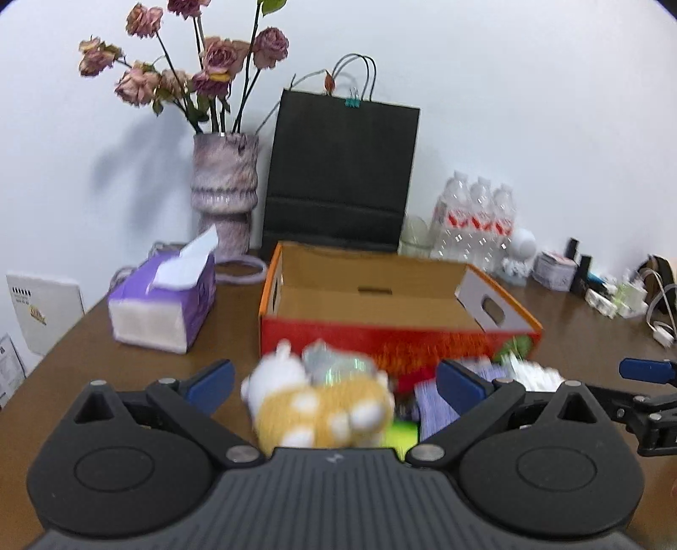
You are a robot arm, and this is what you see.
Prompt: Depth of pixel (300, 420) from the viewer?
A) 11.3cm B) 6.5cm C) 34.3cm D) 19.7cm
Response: D) 19.7cm

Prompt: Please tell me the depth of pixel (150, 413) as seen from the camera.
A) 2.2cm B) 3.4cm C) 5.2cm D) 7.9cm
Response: D) 7.9cm

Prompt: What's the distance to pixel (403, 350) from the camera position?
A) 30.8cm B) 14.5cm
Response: A) 30.8cm

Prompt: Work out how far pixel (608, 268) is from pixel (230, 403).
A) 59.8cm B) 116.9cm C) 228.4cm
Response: B) 116.9cm

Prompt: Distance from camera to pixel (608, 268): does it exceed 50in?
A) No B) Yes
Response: A) No

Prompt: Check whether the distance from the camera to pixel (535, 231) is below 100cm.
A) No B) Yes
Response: B) Yes

